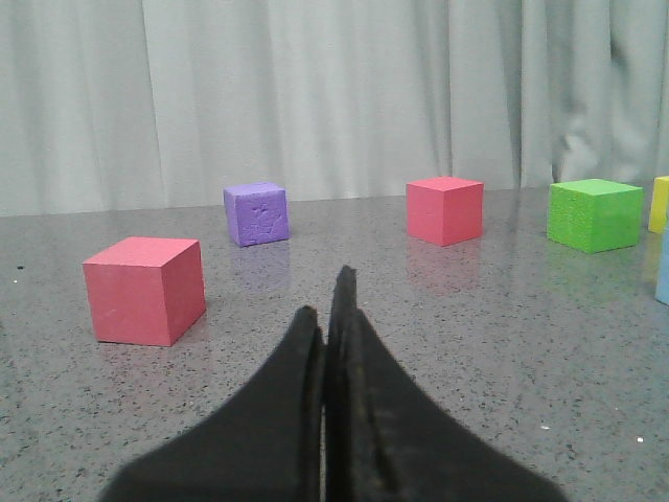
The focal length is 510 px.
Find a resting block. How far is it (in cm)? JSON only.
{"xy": [144, 284], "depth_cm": 35.4}
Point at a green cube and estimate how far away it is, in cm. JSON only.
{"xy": [593, 213], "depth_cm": 49.7}
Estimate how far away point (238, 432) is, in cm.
6.7
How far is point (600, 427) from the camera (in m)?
0.264
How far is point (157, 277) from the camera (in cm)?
35.1
